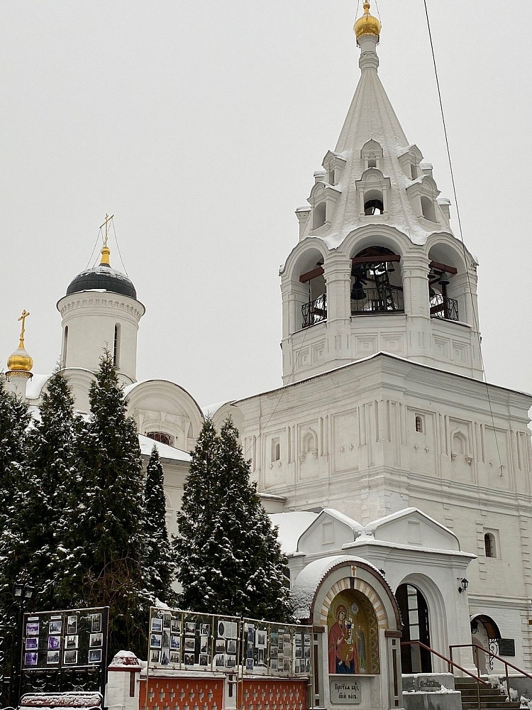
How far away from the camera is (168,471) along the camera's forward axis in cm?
2194

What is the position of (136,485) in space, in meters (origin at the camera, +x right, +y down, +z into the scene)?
(-1.77, 1.78, 12.62)

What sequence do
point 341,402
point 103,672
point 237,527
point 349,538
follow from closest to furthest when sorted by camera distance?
point 103,672 < point 237,527 < point 349,538 < point 341,402

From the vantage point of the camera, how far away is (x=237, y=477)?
49.7 ft

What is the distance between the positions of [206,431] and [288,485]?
6.81m

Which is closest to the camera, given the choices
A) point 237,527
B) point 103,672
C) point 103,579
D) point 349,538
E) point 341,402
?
point 103,672

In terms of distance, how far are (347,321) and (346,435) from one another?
2.83m

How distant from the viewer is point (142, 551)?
42.3 feet

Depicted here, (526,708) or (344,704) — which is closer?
(344,704)

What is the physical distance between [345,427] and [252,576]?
25.3ft

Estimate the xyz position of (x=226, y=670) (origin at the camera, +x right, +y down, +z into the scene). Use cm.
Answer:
(-46, 371, 1087)

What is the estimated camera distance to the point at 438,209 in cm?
2439

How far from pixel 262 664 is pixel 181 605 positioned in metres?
3.05

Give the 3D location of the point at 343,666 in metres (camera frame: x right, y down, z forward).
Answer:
(1.09, 4.37, 12.98)

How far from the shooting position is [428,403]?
21516mm

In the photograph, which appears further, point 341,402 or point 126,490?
point 341,402

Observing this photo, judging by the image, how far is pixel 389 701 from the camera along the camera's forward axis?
13336 millimetres

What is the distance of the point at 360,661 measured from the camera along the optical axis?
13.2 metres

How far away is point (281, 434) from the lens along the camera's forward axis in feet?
75.5

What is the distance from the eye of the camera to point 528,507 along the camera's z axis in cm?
2236

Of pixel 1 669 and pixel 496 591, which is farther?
pixel 496 591

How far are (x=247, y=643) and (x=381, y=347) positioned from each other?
11611mm

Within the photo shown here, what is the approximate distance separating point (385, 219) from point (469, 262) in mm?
2474
